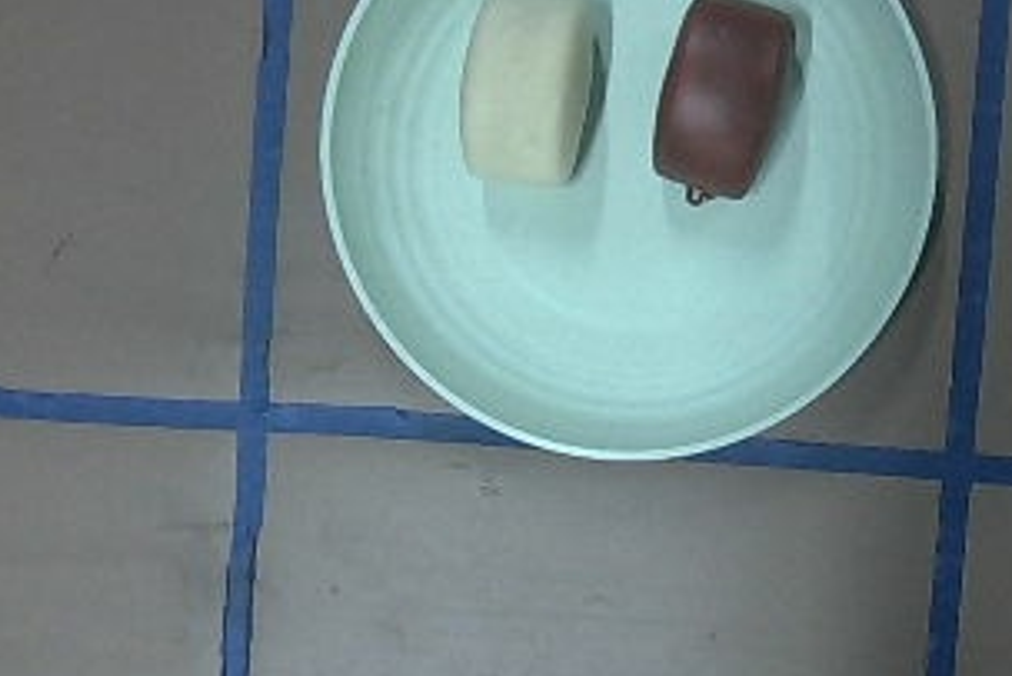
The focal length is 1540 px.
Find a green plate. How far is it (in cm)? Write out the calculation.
Location: (600, 318)
Edges: (321, 151), (937, 151)
Apparent size = 937 - 321 = 616 px
Actual size ≈ 20.0 cm
Distance = focal length · actual size / apparent size = 1540 · 20.0 / 616 = 50.0 cm
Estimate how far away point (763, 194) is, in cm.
52.2
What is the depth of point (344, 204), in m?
0.504
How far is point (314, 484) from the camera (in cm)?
53.0
